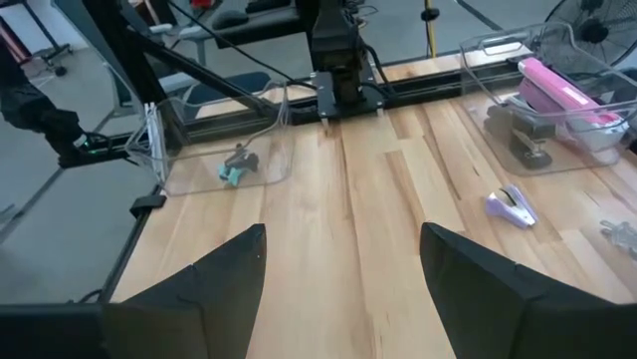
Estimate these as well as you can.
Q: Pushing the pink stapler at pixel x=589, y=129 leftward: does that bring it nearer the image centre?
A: Yes
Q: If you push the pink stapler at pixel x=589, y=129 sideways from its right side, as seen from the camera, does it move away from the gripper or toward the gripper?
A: Toward the gripper
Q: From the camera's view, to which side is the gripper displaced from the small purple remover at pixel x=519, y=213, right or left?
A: Left
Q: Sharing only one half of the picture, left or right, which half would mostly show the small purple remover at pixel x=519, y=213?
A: Right
